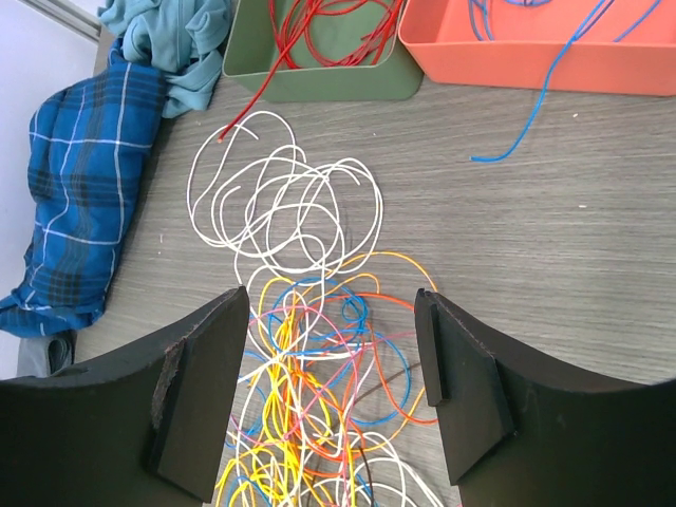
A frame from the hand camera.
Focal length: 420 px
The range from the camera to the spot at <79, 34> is 0.69 m.
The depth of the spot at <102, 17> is 0.49 m.
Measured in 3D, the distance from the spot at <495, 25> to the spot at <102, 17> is 0.45 m.
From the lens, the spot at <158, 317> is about 0.48 m away.
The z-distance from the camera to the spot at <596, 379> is 0.07 m.
